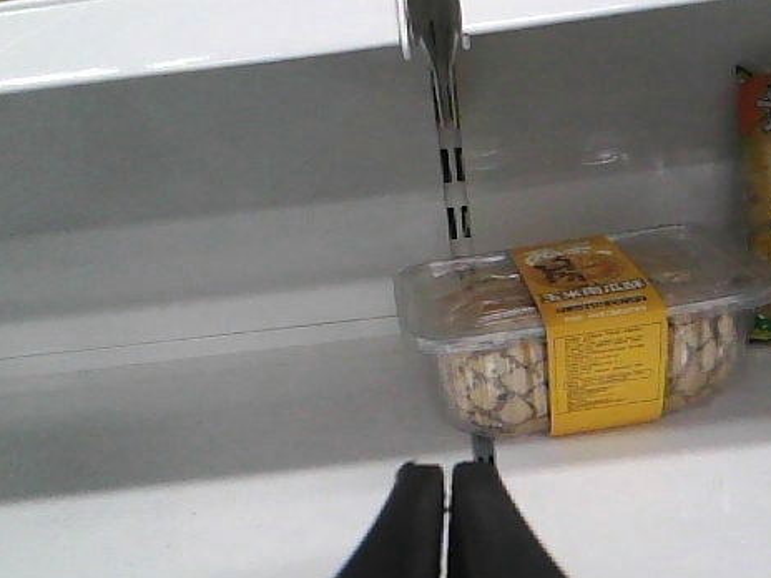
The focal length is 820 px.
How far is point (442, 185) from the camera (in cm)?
67.4
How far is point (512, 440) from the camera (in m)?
0.544
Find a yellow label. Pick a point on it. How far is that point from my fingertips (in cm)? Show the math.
Where the fingertips would meet: at (451, 522), depth ≈ 12.0 cm
Yellow label: at (602, 309), depth ≈ 49.4 cm
Forward = object depth − fingertip depth = 49.4 − 12.0 = 37.4 cm
Right of the fingertips ≈ 9.1 cm
Down from the fingertips ≈ -3.5 cm
Straight-line distance = √(forward² + right² + down²) = √(37.4² + 9.1² + (-3.5)²) = 38.6 cm
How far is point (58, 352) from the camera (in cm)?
73.7
